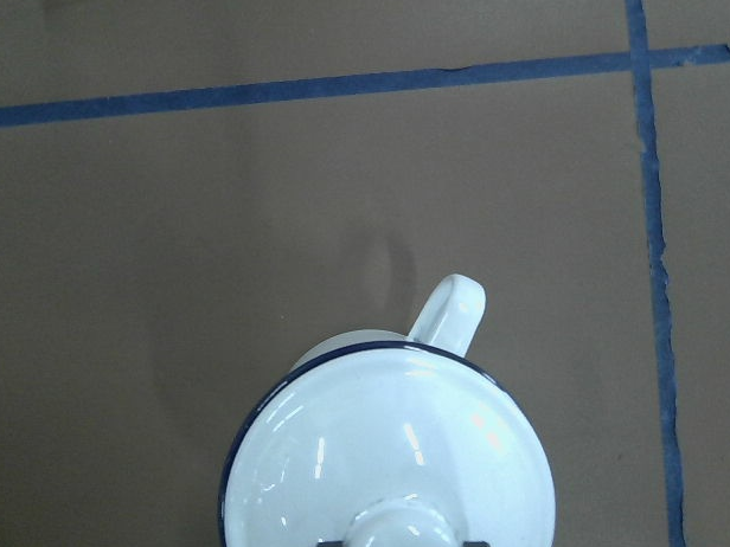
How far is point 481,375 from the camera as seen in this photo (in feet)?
0.58

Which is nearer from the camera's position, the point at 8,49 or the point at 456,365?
the point at 456,365

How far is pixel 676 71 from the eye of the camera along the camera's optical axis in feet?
0.92

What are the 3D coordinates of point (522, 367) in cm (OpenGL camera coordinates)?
(8.0, -4.8, -28.1)

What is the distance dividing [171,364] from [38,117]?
0.453 ft

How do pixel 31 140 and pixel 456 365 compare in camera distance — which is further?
pixel 31 140

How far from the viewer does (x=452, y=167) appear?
0.28 m

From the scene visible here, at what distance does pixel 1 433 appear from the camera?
0.27 meters

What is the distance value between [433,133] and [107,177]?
0.536ft

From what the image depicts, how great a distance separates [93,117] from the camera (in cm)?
27.3

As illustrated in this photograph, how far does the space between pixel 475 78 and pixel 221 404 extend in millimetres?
208

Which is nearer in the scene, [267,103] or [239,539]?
[239,539]

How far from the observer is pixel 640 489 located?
28.3cm

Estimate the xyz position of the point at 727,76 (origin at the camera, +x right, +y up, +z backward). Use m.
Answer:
(0.185, 0.101, -0.281)

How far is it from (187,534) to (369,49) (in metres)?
0.26

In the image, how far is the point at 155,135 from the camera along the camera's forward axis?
0.897ft

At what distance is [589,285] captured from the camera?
0.921 ft

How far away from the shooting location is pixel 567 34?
0.913 ft

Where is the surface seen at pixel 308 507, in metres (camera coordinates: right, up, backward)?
(-0.017, -0.070, -0.163)

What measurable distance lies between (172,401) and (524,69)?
243mm

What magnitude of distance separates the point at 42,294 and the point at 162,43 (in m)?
0.14
